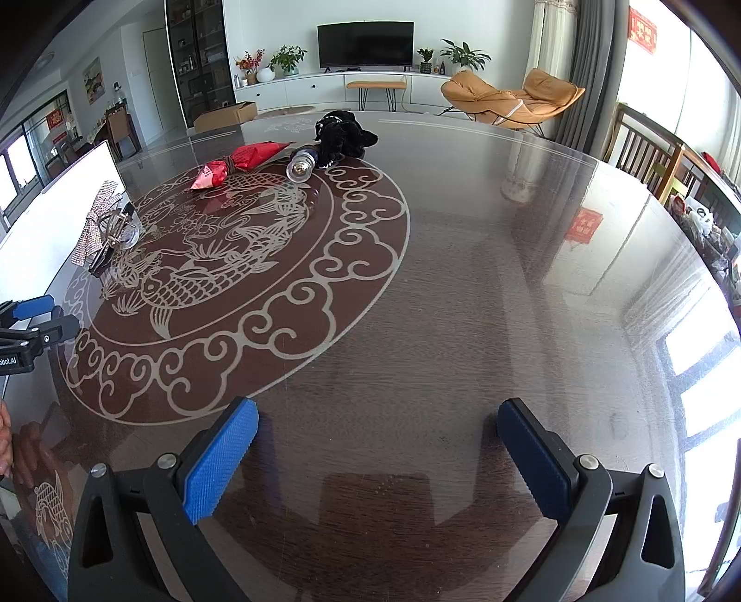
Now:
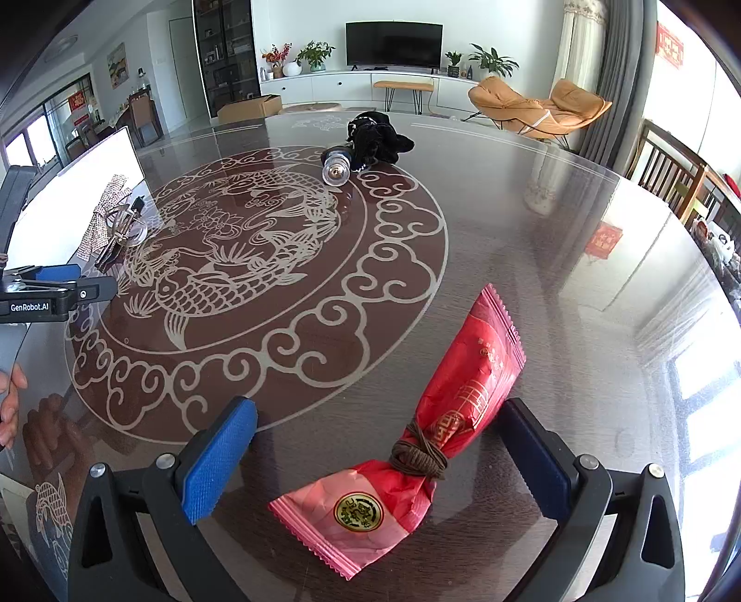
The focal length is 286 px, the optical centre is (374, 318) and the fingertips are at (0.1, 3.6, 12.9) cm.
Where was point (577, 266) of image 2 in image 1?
[559, 253]
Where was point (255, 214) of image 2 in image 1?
[230, 213]
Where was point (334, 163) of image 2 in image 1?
[298, 161]
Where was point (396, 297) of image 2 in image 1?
[359, 275]
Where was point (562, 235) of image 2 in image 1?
[542, 223]
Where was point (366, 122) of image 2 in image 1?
[332, 121]
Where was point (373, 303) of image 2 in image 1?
[338, 282]
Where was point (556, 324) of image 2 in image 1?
[541, 311]
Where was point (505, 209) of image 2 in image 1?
[482, 201]
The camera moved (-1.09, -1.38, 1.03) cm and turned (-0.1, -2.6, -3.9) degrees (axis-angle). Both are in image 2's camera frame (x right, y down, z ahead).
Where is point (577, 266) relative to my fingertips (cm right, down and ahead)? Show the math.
Match in image 1: (559, 253)
Lens distortion: too large to triangulate
Depth ~ 17.2 cm
Right of the camera ~ 15.2 cm
Down from the camera ~ -3.9 cm
Offset = (right, down, depth) - fingertips = (15.2, -3.9, 17.2) - (0.1, 3.6, 12.9) = (15.1, -7.5, 4.3) cm
Between the fingers? no
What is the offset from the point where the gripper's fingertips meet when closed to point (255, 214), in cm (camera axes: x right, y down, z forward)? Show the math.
Match in image 1: (230, 213)
Lens distortion: too large to triangulate
Depth ~ 20.4 cm
Right of the camera ~ -9.5 cm
Down from the camera ~ -8.3 cm
Offset = (right, down, depth) - fingertips = (-9.5, -8.3, 20.4) - (0.1, 3.6, 12.9) = (-9.6, -11.9, 7.5) cm
Between the fingers? no
